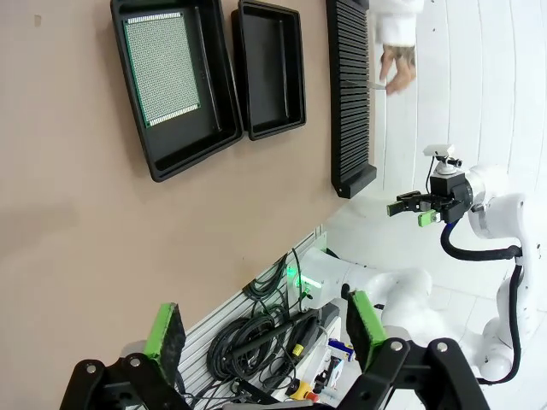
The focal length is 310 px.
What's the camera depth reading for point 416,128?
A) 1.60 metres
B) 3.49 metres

A

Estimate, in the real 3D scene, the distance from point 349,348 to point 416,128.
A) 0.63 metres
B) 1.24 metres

B

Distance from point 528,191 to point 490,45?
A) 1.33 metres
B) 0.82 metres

B

